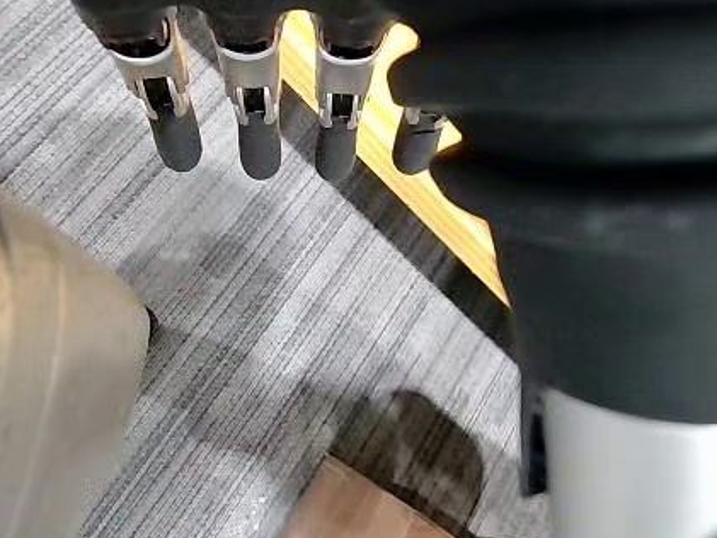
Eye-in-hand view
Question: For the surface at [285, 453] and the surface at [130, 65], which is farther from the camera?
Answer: The surface at [285, 453].

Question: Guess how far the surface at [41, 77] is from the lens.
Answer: 45.7 centimetres.

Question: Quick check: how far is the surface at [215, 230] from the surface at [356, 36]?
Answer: 42.9 centimetres.

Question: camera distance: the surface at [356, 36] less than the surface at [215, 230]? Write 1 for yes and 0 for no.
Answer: 1

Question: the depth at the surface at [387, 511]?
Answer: 49.9 centimetres.

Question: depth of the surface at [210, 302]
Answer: 51.6 centimetres.

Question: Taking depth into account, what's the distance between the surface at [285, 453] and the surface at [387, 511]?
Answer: 12.0 centimetres.

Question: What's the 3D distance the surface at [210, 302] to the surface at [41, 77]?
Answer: 27.0 centimetres.

